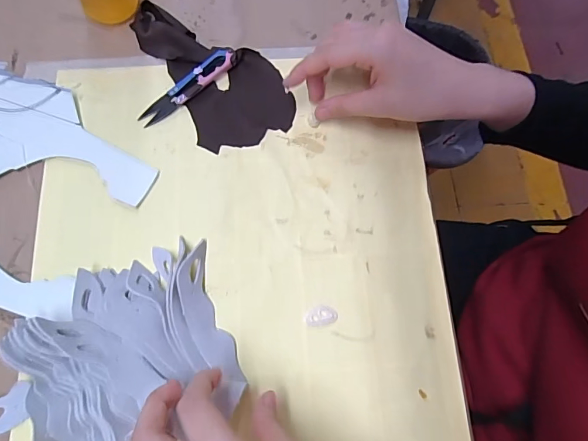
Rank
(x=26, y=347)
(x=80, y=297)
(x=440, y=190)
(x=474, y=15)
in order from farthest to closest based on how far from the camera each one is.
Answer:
(x=474, y=15) > (x=440, y=190) > (x=80, y=297) > (x=26, y=347)

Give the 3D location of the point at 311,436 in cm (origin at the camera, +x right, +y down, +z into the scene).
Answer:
(1.2, 14.9, 28.1)

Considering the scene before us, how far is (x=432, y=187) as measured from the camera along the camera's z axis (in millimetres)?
1109

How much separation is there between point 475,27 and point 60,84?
128.0 centimetres

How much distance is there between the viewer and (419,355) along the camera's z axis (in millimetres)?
296

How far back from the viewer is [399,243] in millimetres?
321

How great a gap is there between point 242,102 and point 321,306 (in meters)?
0.185

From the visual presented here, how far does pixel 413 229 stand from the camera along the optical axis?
32.3 centimetres

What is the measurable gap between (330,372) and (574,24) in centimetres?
155.2

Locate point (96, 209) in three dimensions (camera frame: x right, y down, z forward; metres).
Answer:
(-0.159, -0.009, 0.322)

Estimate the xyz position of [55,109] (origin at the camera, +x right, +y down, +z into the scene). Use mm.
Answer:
(-203, -95, 340)

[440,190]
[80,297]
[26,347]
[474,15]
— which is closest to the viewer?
[26,347]

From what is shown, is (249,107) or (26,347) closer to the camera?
(26,347)

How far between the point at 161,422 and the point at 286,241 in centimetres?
15.3

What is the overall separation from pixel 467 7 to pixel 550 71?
32.2cm

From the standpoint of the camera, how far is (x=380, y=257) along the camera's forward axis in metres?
0.318

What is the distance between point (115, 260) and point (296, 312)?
146mm

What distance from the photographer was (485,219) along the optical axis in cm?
111.2

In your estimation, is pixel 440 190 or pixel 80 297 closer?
pixel 80 297

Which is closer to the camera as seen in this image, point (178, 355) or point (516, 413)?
point (178, 355)

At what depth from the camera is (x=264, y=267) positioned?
31.2 cm

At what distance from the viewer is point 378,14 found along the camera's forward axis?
38.5 centimetres

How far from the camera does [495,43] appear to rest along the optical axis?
125.4 cm
